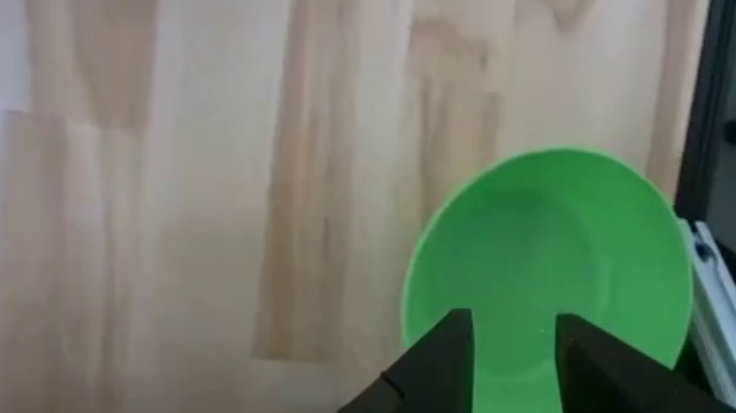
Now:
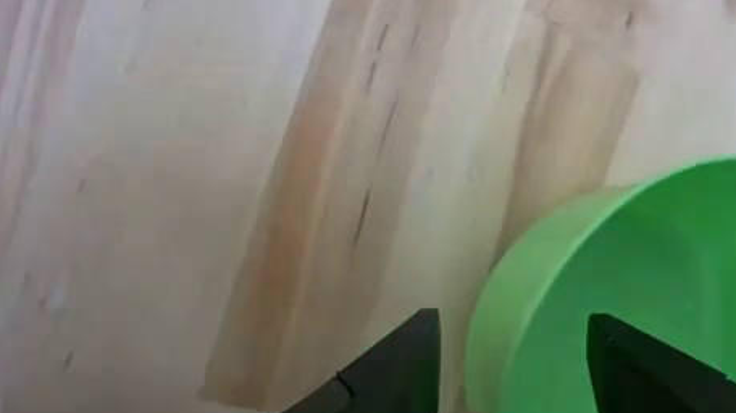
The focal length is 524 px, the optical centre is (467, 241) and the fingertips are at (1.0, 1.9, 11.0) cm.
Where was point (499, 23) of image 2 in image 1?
[388, 90]
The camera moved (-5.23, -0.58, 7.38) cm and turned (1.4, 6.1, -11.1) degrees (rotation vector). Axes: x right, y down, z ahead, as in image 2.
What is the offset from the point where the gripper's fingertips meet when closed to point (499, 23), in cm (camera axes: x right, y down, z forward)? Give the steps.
In image 1: (388, 90)
Lens distortion: small
With the camera's turn undone = (388, 90) rotated by (-1.4, -6.1, 11.1) degrees = (361, 83)
Parallax in x = 361 − 499 = -138 px
Pixels from centre = 361 − 467 = -106 px
Depth = (focal length × move right − pixels from centre × move ahead) ÷ parallax = (524 × (-5.23) − (-106) × 7.38) ÷ (-138) = (-2740.52 − (-782.28)) ÷ (-138) = -1958.24 ÷ (-138) = 14.2 cm
Right of the camera = (x − centre x) × depth ÷ focal length = (499 − 467) × 14.2 ÷ 524 = 0.9 cm
Down from the camera = (y − centre y) × depth ÷ focal length = (23 − 241) × 14.2 ÷ 524 = -5.9 cm
Offset = (right, down, depth) − fingertips = (0.9, -5.9, 14.2) − (1.0, 1.9, 11.0) = (-0.1, -7.8, 3.2) cm
Between the fingers? no
